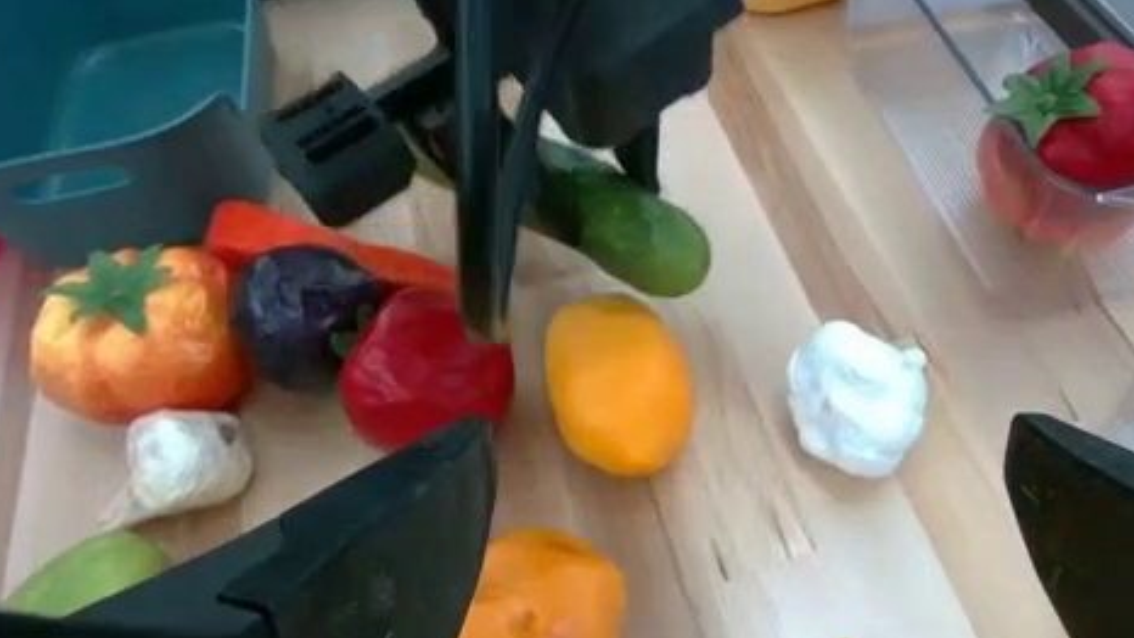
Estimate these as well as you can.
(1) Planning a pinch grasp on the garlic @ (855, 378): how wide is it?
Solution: From the image, the width of the garlic @ (855, 378) is estimated at 2.2 in.
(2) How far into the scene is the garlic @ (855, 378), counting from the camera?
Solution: By my estimate, the garlic @ (855, 378) is 11.8 in from the camera.
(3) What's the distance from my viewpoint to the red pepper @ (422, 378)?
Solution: In camera coordinates, the red pepper @ (422, 378) has a depth of 11.5 in.
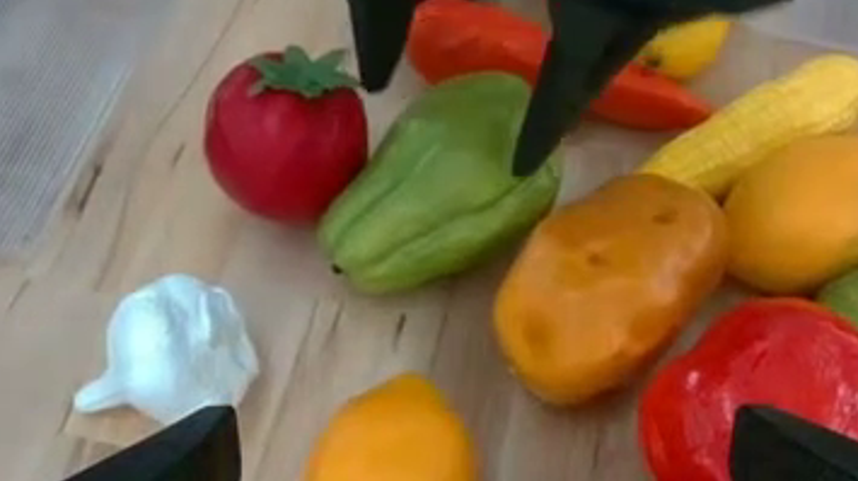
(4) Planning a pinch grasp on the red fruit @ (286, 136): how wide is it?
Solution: From the image, the width of the red fruit @ (286, 136) is estimated at 2.4 in.
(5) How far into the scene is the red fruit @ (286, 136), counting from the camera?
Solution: By my estimate, the red fruit @ (286, 136) is 11.6 in from the camera.
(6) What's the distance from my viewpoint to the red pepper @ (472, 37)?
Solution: In camera coordinates, the red pepper @ (472, 37) has a depth of 13.5 in.
